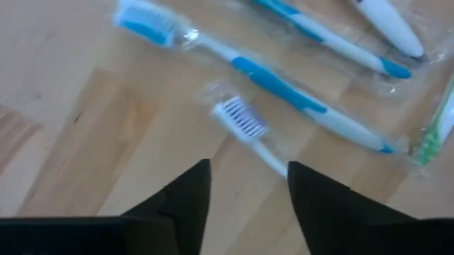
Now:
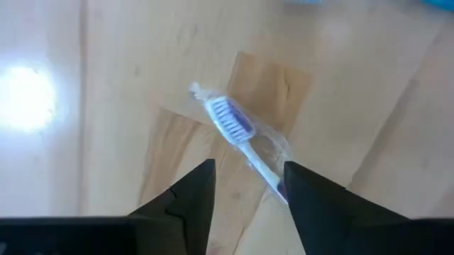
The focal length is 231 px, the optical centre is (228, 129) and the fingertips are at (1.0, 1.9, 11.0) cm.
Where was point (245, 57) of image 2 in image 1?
[100, 73]
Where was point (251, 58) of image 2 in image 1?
[106, 76]
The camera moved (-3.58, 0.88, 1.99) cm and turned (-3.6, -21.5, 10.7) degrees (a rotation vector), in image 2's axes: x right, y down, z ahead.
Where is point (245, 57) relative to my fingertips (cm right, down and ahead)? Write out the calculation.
In image 1: (100, 73)
Lens distortion: small
Without the rotation = (100, 73) rotated by (3.6, 21.5, -10.7) degrees = (188, 80)
Parallax in x = 188 - 245 = -57 px
Pixels from centre = 188 - 228 = -40 px
Depth = (focal length * move right - pixels from centre * move ahead) / parallax = (231 * (-3.58) - (-40) * 1.99) / (-57) = (-826.98 - (-79.6)) / (-57) = -747.38 / (-57) = 13.1 cm
Right of the camera = (x - centre x) * depth / focal length = (245 - 228) * 13.1 / 231 = 1.0 cm
Down from the camera = (y - centre y) * depth / focal length = (57 - 129) * 13.1 / 231 = -4.1 cm
From the fingertips = (right, down, depth) - fingertips = (1.0, -4.1, 13.1) - (1.0, 1.9, 11.0) = (0.0, -6.0, 2.1) cm
Between the fingers? no
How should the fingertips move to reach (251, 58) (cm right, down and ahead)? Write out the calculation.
In image 1: (106, 76)
Lens distortion: small
Without the rotation = (106, 76) rotated by (3.6, 21.5, -10.7) degrees = (193, 81)
Parallax in x = 193 - 251 = -58 px
Pixels from centre = 193 - 228 = -35 px
Depth = (focal length * move right - pixels from centre * move ahead) / parallax = (231 * (-3.58) - (-35) * 1.99) / (-58) = (-826.98 - (-69.65)) / (-58) = -757.33 / (-58) = 13.1 cm
Right of the camera = (x - centre x) * depth / focal length = (251 - 228) * 13.1 / 231 = 1.3 cm
Down from the camera = (y - centre y) * depth / focal length = (58 - 129) * 13.1 / 231 = -4.0 cm
From the fingertips = (right, down, depth) - fingertips = (1.3, -4.0, 13.1) - (1.0, 1.9, 11.0) = (0.3, -5.9, 2.1) cm
Between the fingers? no
